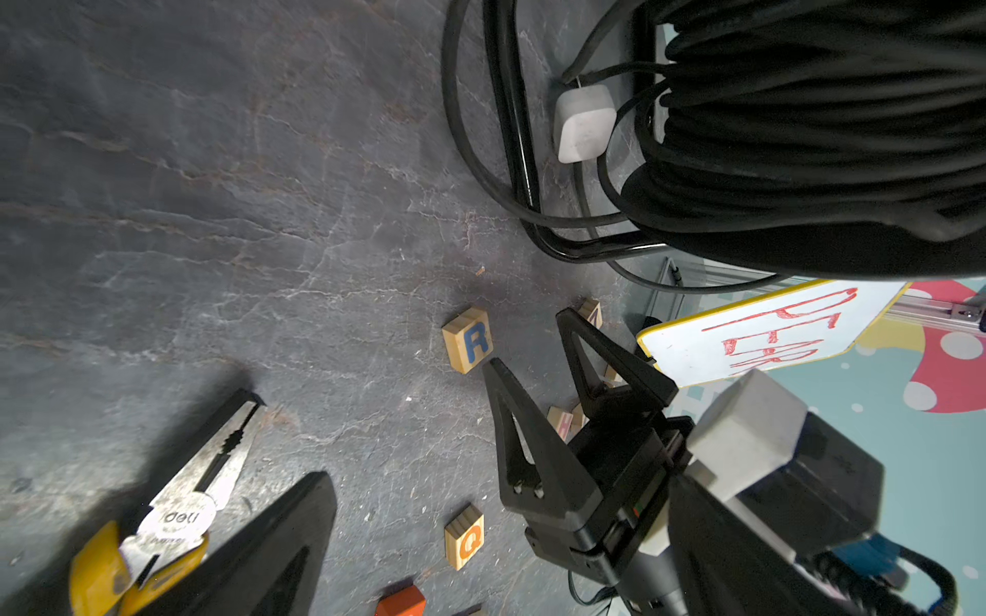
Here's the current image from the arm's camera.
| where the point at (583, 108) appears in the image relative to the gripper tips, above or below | above |
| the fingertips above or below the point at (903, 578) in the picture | above |
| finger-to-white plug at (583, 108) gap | 8.5 inches |
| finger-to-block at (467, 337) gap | 5.0 inches |
